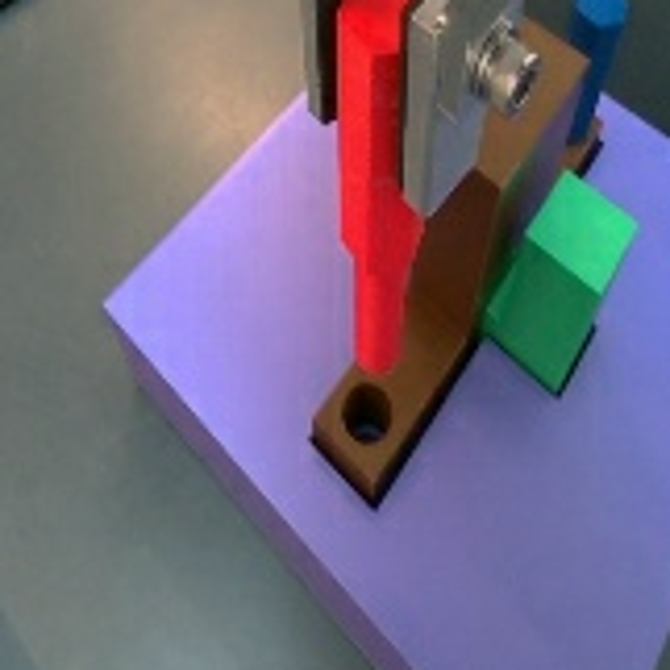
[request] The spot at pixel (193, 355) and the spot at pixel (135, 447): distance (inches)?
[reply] 2.6 inches
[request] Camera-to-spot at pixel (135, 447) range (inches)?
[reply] 12.4 inches
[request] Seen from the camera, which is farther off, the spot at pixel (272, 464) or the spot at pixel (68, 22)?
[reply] The spot at pixel (68, 22)
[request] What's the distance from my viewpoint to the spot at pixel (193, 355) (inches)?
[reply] 10.7 inches
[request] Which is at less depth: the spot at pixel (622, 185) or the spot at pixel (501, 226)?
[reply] The spot at pixel (501, 226)
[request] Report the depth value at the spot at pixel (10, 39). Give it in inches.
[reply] 16.5 inches
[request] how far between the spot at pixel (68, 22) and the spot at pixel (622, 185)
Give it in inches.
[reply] 14.0 inches
